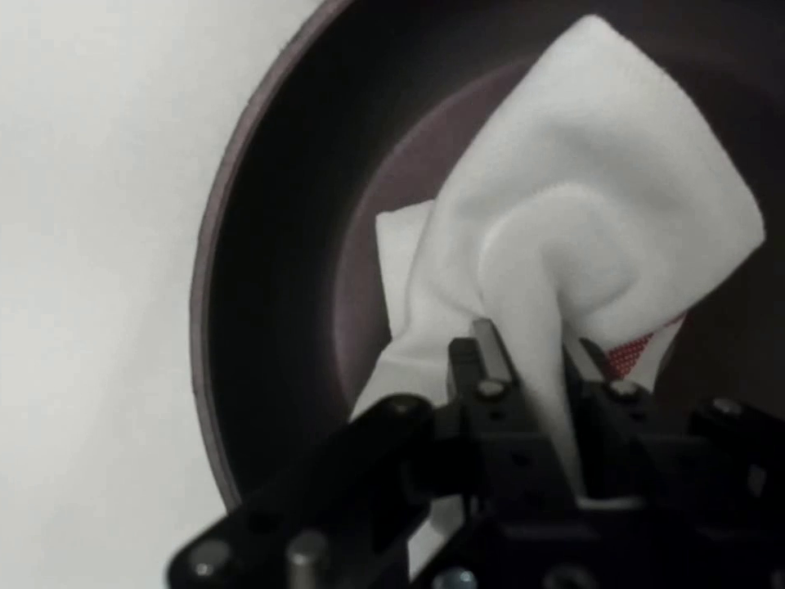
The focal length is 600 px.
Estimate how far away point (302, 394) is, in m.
0.245
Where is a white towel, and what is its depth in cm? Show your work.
Position in the image: (594, 223)
Endpoints: (442, 189), (639, 336)
Apparent span = √((639 − 442)² + (336 − 189)²) = 246 px
Physical span ≈ 7.0 cm
Depth = focal length × physical span / apparent span = 600 × 7.0 / 246 = 17.1 cm
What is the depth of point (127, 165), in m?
0.261
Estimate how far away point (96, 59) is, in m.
0.260
